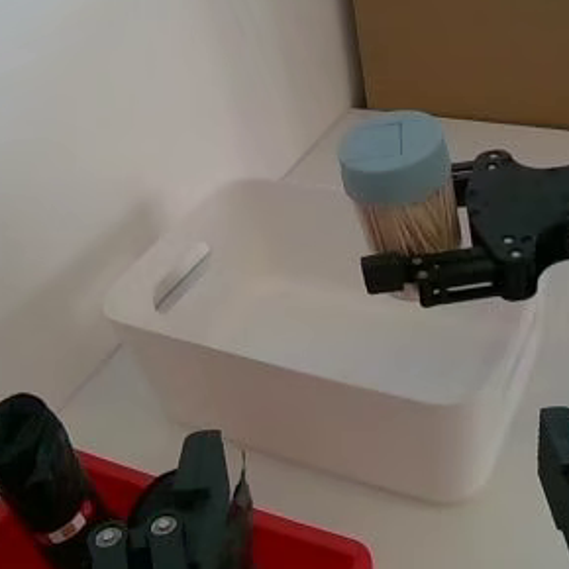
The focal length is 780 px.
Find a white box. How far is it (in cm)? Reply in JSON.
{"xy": [254, 328], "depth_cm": 68.8}
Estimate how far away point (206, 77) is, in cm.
75.7
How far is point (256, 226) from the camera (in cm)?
70.4
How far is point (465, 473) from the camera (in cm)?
49.1
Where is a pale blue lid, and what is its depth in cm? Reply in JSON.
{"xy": [393, 157], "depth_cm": 34.2}
